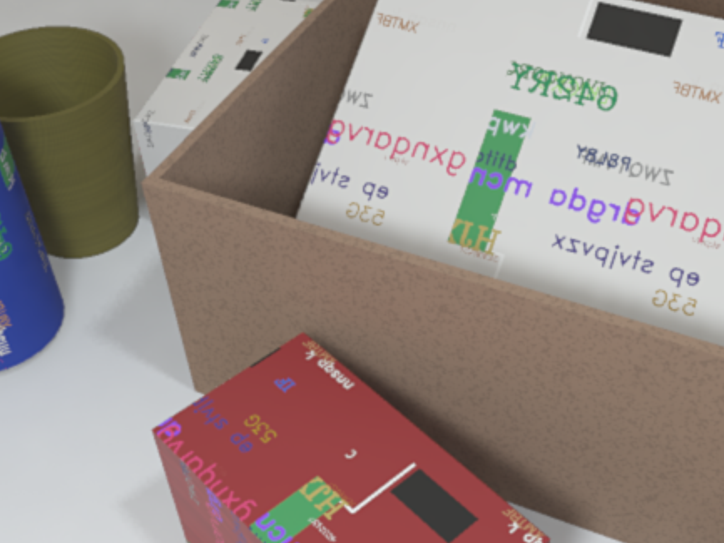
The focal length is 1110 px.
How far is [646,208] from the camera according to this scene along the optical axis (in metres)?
0.434

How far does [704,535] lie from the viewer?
0.407 meters

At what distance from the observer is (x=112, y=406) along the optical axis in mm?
503

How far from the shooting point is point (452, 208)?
0.459 meters

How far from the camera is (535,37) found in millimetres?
467

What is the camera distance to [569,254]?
1.440ft

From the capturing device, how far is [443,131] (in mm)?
469

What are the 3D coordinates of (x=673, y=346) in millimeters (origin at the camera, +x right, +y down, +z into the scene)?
(100, 24, 351)

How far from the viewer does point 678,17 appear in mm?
450

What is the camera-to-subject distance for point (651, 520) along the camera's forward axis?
41.6 centimetres

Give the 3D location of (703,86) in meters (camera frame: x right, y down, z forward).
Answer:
(0.137, -0.075, 0.439)
